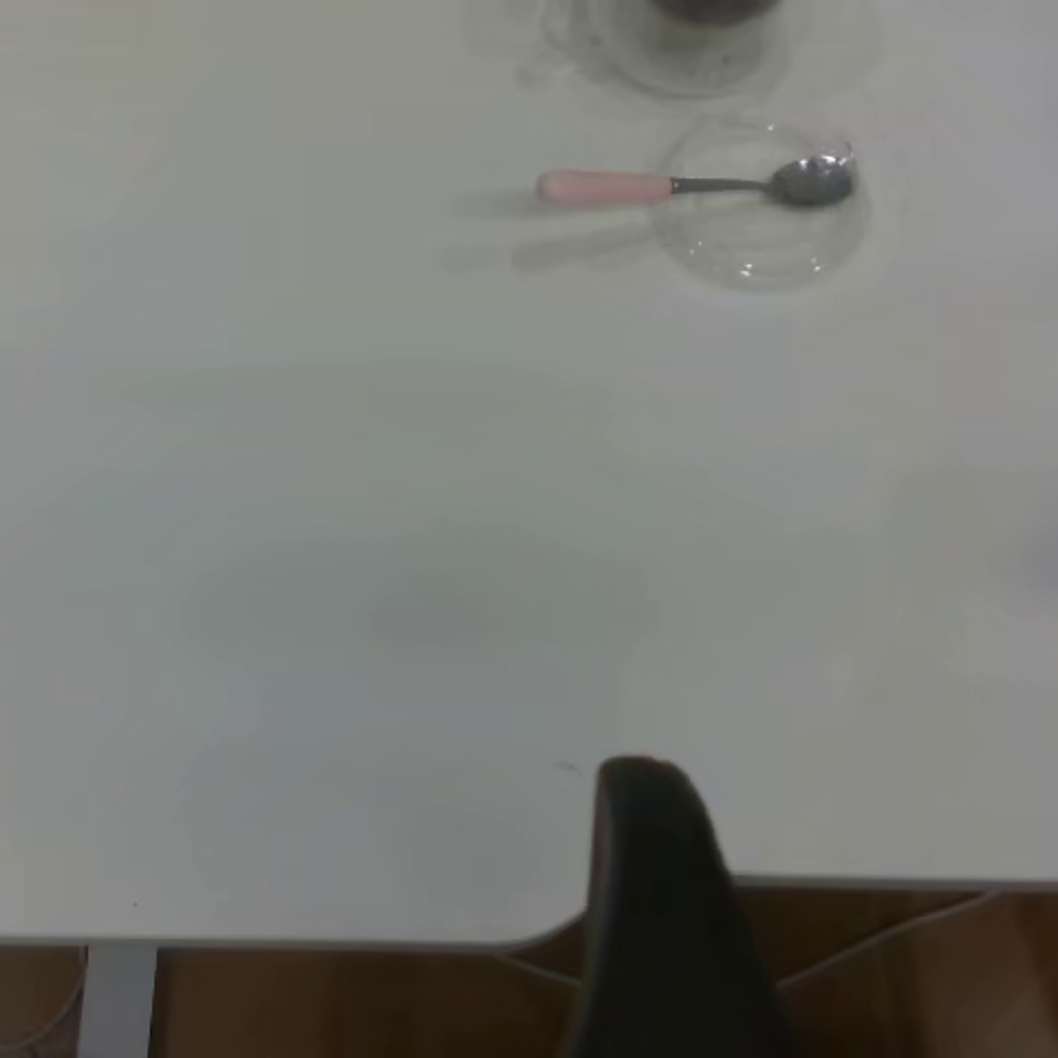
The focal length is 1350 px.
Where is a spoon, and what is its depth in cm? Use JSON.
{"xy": [814, 181], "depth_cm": 57.0}
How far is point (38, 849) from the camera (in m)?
0.460
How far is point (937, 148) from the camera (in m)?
0.582
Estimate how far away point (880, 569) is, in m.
0.502
